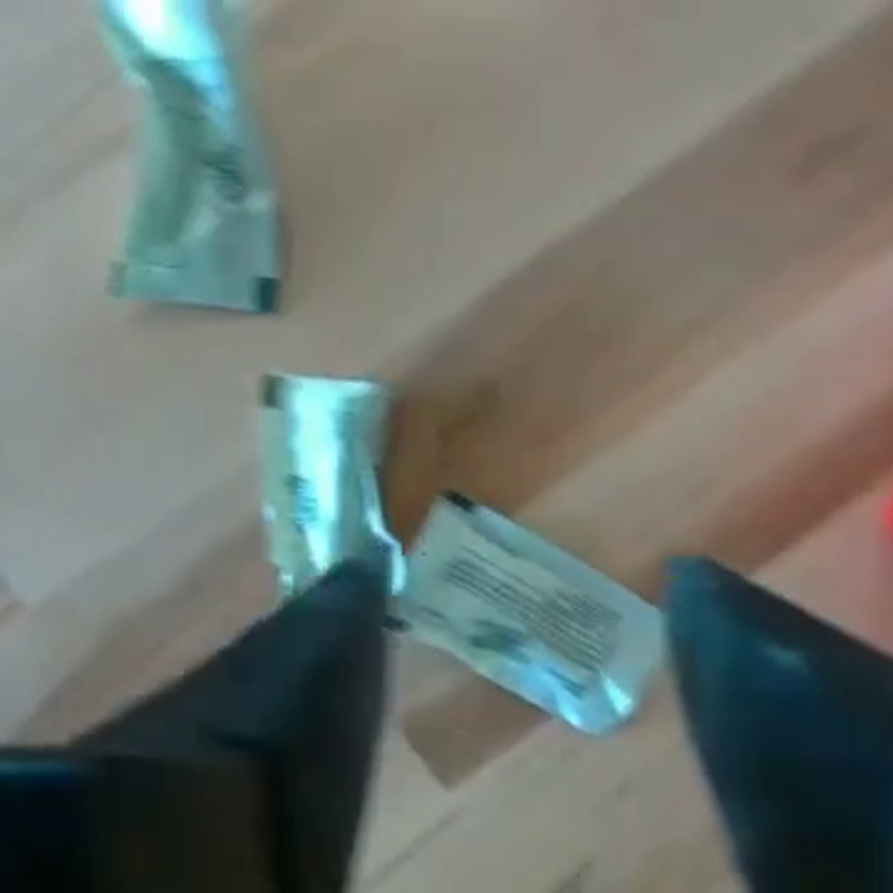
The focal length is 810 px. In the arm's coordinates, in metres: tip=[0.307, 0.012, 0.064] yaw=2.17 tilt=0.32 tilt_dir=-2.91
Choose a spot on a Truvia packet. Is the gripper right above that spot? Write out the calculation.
Truvia packet: pixel (502, 604)
Going straight down, the gripper lands at: (480, 524)
Gap right in the picture ≈ 0.005 m
Gap up in the picture ≈ -0.018 m
Picture right, in the arm's axes = (cos(yaw), sin(yaw)) = (cos(2.17), sin(2.17)) = (-0.564, 0.826)
Picture up, in the arm's axes = (-sin(yaw), cos(yaw)) = (-0.826, -0.564)
Move = gap right × picture right + gap up × picture up = 0.005 × (-0.564, 0.826) + (-0.018) × (-0.826, -0.564) = (0.012, 0.014) m
Goal = tip + move = (0.307, 0.012) + (0.012, 0.014) = (0.319, 0.026) m
Length of the move = √(0.012² + 0.014²) = 0.018 m
Lined up (within 0.02 m)? 0.018 < 0.02, so yes
